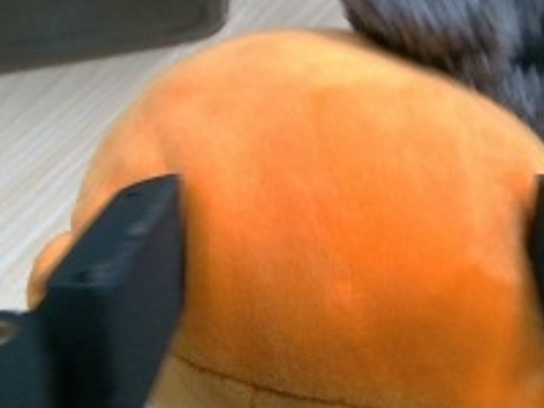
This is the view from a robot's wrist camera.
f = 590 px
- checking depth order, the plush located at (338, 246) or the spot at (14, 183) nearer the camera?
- The plush located at (338, 246) is closer to the camera.
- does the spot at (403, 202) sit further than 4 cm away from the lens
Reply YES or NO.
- YES
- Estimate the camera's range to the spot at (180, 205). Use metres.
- The spot at (180, 205) sits about 0.097 m away.
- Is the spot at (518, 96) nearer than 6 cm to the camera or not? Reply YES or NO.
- NO
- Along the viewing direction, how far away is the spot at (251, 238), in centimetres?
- Approximately 9.3 cm.
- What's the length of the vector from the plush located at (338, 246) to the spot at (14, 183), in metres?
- That's roughly 0.219 m.
